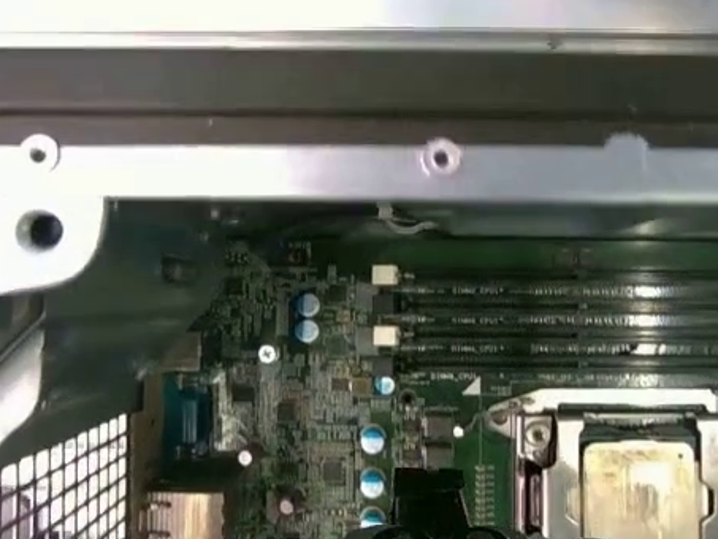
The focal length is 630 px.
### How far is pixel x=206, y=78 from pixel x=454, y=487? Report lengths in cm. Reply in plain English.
Between pixel x=206, y=78 and pixel x=454, y=487, the distance is 10.7 cm.

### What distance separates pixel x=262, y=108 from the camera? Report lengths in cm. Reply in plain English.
The camera sees pixel x=262, y=108 at a depth of 7.7 cm.

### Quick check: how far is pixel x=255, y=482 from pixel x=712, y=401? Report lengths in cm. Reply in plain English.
The real-world distance between pixel x=255, y=482 and pixel x=712, y=401 is approximately 16.3 cm.

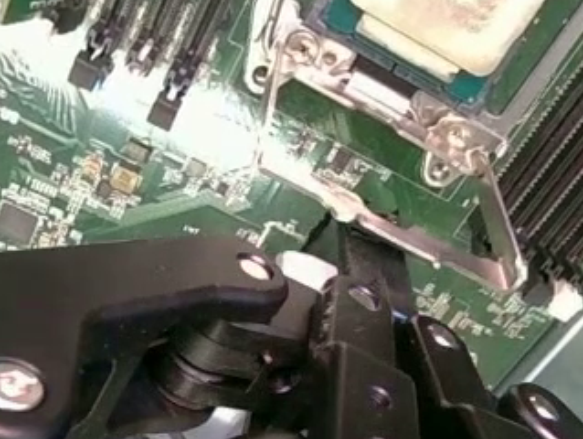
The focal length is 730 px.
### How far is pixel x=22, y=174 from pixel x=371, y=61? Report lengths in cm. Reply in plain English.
Between pixel x=22, y=174 and pixel x=371, y=61, the distance is 10.2 cm.

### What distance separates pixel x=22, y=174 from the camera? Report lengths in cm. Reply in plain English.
The camera sees pixel x=22, y=174 at a depth of 20.9 cm.

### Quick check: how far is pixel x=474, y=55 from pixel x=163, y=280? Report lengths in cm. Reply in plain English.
The real-world distance between pixel x=474, y=55 and pixel x=163, y=280 is approximately 11.6 cm.

